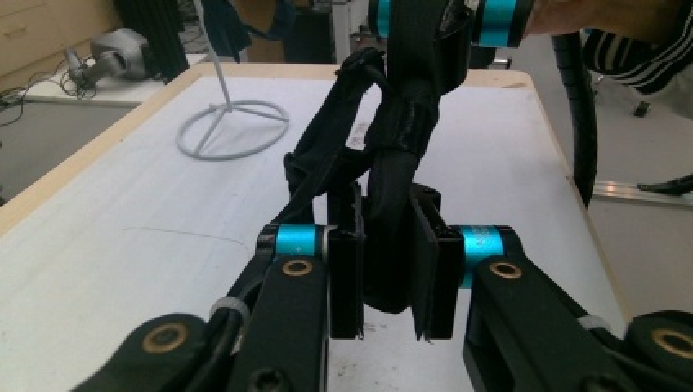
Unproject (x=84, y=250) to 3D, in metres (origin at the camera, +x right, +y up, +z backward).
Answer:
(-0.225, -0.047, -0.302)

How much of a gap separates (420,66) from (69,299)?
307 mm

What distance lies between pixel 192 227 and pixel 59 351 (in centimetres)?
12.3

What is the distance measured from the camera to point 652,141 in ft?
4.26

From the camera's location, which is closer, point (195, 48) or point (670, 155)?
point (670, 155)

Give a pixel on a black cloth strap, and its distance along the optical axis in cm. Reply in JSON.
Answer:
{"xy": [391, 203], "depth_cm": 8.9}

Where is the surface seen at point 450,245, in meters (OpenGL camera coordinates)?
(0.021, -0.010, -0.070)

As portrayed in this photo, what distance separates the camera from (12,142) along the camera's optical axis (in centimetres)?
170.2

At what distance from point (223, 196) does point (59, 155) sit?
1734 mm

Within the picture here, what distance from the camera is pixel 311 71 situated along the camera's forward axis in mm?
584

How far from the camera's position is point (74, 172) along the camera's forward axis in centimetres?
39.4

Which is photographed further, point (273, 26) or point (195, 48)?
point (195, 48)

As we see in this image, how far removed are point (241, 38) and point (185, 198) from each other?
6.28 inches

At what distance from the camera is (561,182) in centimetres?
33.6

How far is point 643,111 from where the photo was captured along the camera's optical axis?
1448mm

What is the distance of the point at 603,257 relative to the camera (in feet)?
0.89

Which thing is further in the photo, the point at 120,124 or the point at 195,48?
the point at 195,48

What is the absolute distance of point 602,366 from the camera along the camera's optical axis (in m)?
0.04
